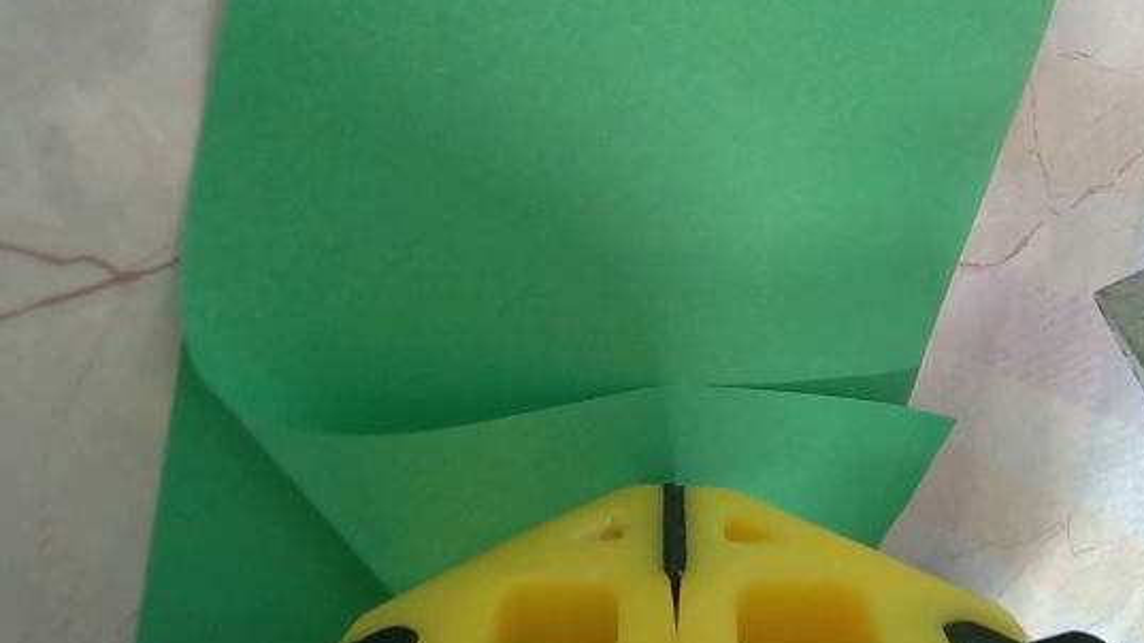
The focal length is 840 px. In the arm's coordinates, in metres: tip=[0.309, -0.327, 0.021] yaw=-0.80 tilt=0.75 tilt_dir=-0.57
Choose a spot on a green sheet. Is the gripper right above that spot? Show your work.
Green sheet: pixel (635, 13)
Spot straight below the gripper: (657, 520)
Error right in the image ≈ -0.004 m
Error up in the image ≈ 0.057 m
Image right, in the arm's axes = (cos(yaw), sin(yaw)) = (cos(-0.80), sin(-0.80)) = (0.697, -0.717)
Image up, in the arm's axes = (-sin(yaw), cos(yaw)) = (0.717, 0.697)
Move = error right × image right + error up × image up = -0.004 × (0.697, -0.717) + 0.057 × (0.717, 0.697) = (0.038, 0.043) m
Goal = tip + move = (0.309, -0.327) + (0.038, 0.043) = (0.347, -0.284) m
Length of the move = √(0.038² + 0.043²) = 0.057 m
Lined up (within 0.02 m)? 0.057 ≥ 0.02, so no
